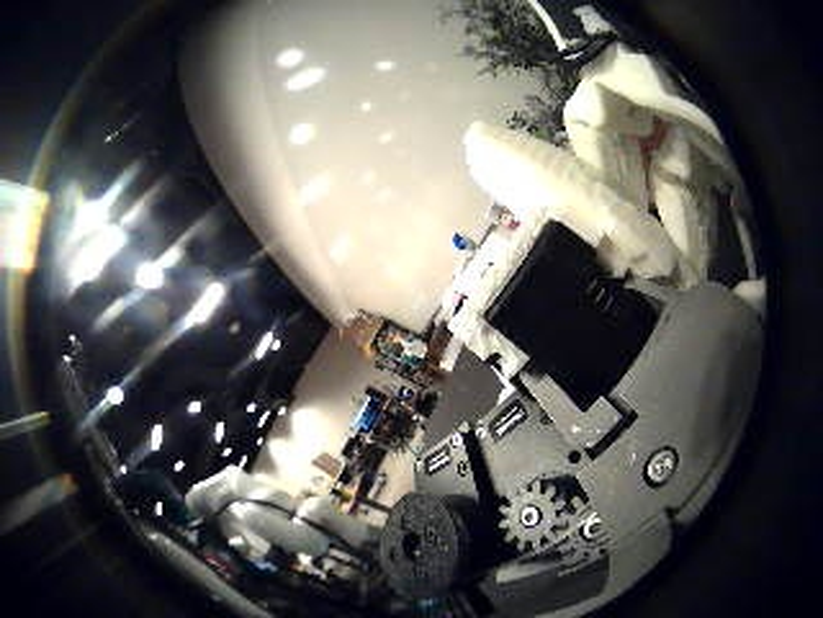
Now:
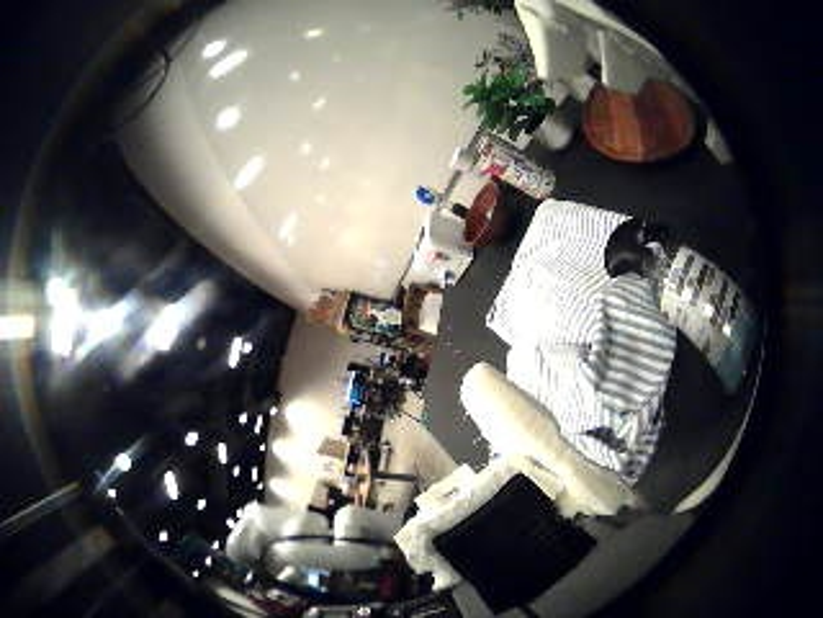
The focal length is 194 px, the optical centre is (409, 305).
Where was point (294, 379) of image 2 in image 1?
[310, 388]
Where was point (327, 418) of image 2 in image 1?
[332, 435]
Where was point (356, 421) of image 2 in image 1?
[359, 444]
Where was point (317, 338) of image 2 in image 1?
[343, 356]
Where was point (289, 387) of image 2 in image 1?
[303, 394]
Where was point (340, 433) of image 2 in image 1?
[340, 453]
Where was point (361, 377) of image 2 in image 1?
[376, 403]
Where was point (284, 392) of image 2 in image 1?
[297, 397]
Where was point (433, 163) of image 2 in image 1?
[474, 213]
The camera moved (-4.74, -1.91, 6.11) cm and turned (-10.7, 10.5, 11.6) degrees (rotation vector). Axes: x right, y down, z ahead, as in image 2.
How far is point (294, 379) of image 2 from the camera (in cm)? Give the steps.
Match in image 1: (310, 388)
Lens distortion: too large to triangulate
Estimated depth ≈ 523.1 cm
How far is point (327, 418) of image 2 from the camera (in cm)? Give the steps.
Match in image 1: (332, 435)
Lens distortion: too large to triangulate
Estimated depth ≈ 489.7 cm
